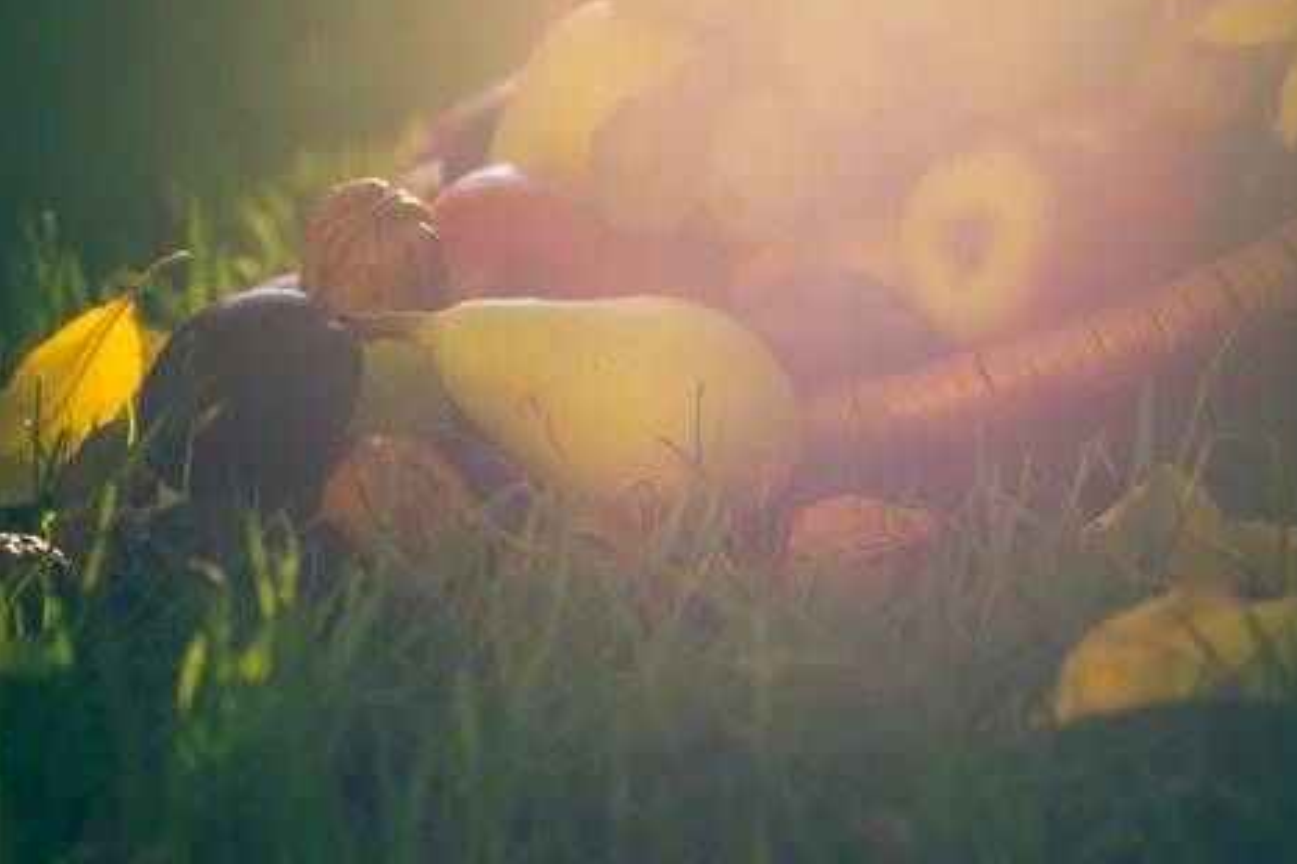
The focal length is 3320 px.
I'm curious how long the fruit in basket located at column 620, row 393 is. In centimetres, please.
10.3 cm
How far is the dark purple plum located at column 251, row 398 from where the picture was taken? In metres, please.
0.758 m
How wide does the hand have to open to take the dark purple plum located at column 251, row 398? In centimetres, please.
5.0 cm
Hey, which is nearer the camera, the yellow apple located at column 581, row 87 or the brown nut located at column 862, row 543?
The brown nut
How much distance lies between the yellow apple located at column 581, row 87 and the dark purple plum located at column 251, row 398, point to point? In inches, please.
6.2 in
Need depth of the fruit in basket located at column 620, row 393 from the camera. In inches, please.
30.0 in
